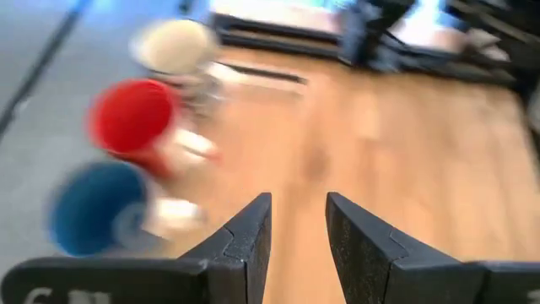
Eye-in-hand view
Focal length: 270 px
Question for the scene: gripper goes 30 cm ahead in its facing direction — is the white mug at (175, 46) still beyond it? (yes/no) No.
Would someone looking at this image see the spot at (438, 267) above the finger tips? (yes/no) No.
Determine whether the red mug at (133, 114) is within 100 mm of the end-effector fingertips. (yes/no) No.
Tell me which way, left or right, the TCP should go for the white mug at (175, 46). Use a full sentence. Aligning the TCP with the white mug at (175, 46) requires a shift to the left.
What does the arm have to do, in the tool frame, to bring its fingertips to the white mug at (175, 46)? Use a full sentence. Shift 11.6 cm to the left, 6.5 cm up and 22.0 cm forward.
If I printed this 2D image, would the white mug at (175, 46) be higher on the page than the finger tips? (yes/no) Yes.
